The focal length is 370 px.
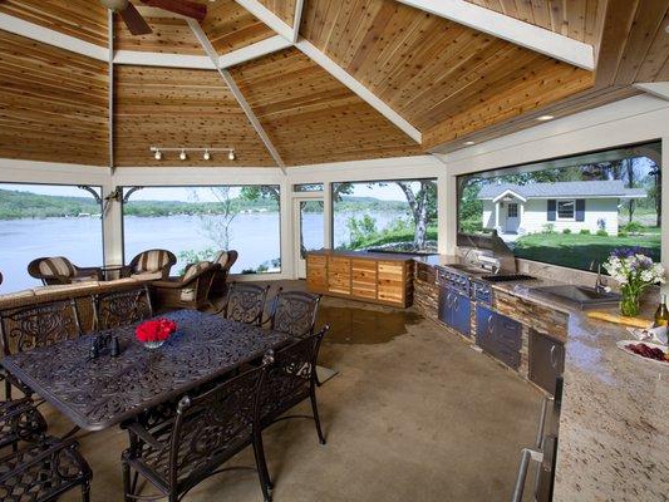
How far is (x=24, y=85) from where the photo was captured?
5.19m

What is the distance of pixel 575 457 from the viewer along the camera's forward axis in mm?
1126

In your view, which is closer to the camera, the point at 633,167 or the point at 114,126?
the point at 633,167

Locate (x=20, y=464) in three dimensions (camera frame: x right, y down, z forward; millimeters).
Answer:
(-1414, 966, 1731)

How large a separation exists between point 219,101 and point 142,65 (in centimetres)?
115

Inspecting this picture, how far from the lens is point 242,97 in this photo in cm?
585

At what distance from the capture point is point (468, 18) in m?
2.72

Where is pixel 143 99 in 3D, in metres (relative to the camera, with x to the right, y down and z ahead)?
(-3.00, -2.39, 5.97)

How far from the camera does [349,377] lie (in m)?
3.60

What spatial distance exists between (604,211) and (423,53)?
7.71 feet

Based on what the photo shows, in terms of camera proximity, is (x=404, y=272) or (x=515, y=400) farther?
(x=404, y=272)

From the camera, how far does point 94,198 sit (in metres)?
7.72

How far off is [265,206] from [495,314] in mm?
6158

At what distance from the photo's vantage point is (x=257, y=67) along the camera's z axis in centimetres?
524

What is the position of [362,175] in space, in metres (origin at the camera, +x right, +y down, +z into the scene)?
(0.55, -1.49, 7.25)

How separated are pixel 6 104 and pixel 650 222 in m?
7.88

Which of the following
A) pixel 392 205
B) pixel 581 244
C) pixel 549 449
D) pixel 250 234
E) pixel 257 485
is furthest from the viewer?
pixel 250 234

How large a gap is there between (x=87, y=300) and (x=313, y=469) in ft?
10.5

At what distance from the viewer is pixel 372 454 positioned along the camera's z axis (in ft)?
8.01

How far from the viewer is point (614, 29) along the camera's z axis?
1688mm

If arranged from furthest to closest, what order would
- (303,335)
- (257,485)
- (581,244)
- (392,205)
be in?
(392,205) > (581,244) > (303,335) > (257,485)

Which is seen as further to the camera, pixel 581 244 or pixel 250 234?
pixel 250 234

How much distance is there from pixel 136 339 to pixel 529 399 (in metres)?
3.16
